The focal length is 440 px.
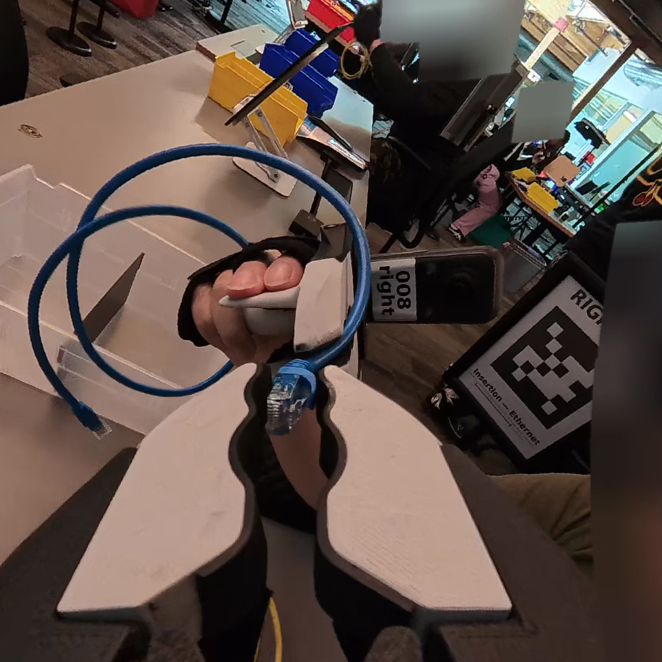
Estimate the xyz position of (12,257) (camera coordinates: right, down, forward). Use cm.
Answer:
(-38.3, -8.2, 51.8)

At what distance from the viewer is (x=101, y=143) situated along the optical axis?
0.891 meters

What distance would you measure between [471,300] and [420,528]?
0.221 m

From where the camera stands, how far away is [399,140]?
7.079 feet

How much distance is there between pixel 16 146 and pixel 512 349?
875 millimetres

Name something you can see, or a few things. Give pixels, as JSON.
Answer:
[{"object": "blue ethernet cord", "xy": [207, 152]}]

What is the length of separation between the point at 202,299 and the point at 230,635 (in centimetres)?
29.7

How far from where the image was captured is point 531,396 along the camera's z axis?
0.800 metres

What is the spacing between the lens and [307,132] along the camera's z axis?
1.654 meters

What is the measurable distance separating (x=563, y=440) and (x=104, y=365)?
76.1cm

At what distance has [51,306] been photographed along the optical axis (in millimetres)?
500

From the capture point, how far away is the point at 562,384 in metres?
0.766

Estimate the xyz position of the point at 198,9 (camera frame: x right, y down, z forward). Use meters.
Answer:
(-1.517, -3.505, 5.498)

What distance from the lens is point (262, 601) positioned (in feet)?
1.230

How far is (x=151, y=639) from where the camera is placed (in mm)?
54
